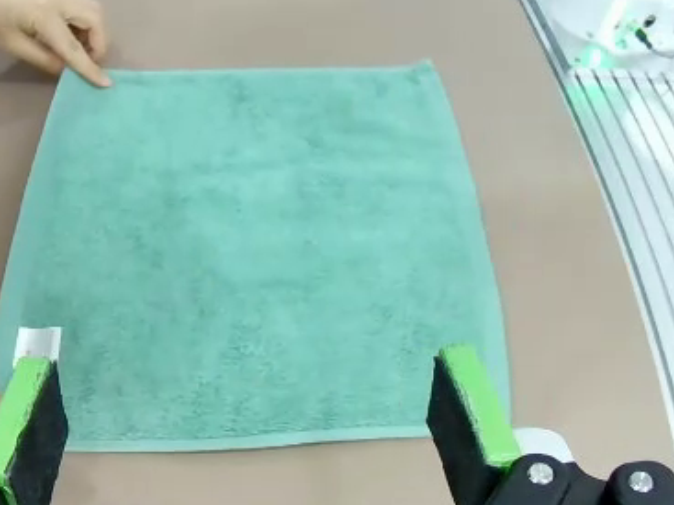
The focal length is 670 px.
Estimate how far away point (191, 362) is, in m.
0.419
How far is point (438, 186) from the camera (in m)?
0.505
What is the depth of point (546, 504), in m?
0.086
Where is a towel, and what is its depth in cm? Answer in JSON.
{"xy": [254, 248], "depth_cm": 47.4}
